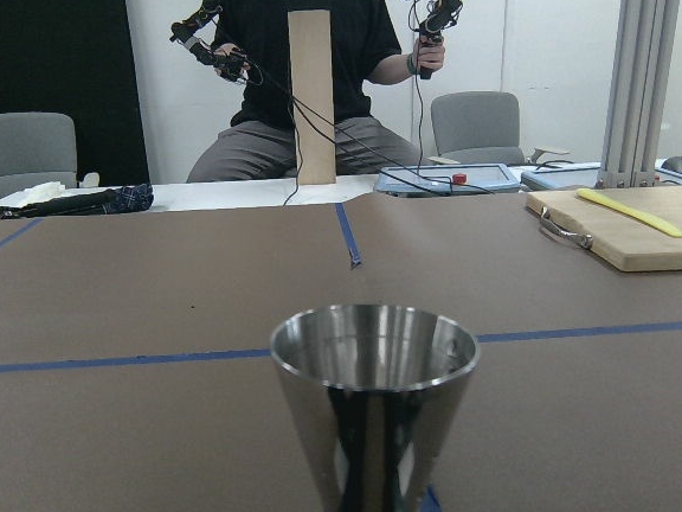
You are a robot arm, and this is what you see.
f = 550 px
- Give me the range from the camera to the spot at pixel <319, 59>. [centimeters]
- The depth is 126.4 cm.
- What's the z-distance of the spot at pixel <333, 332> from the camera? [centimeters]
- It's roughly 20.5 cm from the lens.
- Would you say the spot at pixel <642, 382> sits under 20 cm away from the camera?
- No.
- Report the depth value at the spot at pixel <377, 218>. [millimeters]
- 681 mm, roughly.
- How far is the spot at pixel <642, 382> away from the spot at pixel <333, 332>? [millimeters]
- ~227 mm
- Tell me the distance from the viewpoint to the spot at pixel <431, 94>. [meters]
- The depth is 2.585 m.
